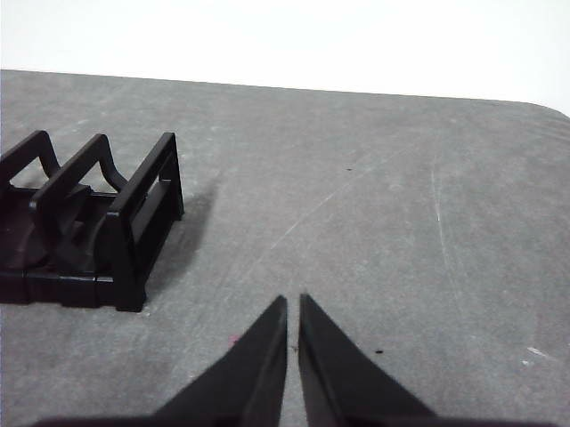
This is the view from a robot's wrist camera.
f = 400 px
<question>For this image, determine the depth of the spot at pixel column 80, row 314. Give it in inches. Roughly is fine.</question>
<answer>10 inches</answer>
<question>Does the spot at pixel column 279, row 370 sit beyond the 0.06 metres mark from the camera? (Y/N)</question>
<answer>Y</answer>
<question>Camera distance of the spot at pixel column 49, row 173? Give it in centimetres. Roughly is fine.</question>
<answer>32 centimetres</answer>
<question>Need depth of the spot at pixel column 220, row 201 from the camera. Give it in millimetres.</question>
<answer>388 millimetres</answer>
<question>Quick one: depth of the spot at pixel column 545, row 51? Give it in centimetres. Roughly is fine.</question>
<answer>66 centimetres</answer>
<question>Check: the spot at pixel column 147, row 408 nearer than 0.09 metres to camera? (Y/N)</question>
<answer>N</answer>
